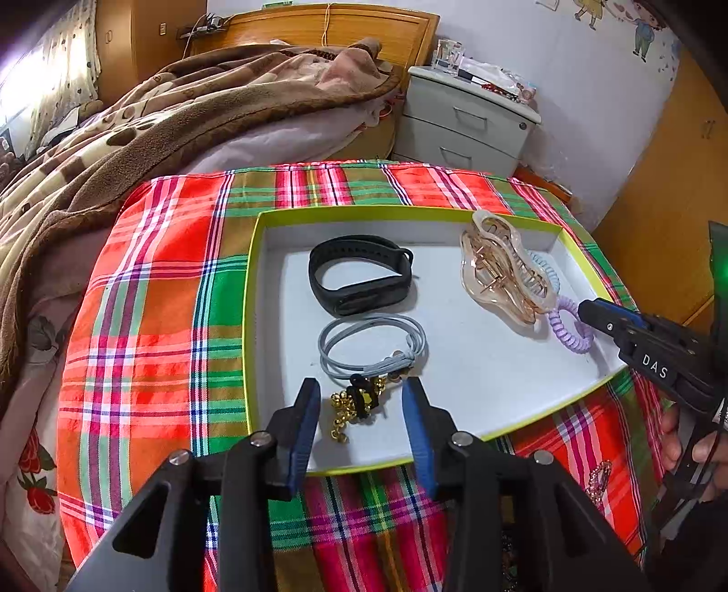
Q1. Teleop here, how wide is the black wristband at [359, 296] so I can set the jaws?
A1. 2.6 inches.

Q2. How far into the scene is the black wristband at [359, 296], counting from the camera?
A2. 6.1 inches.

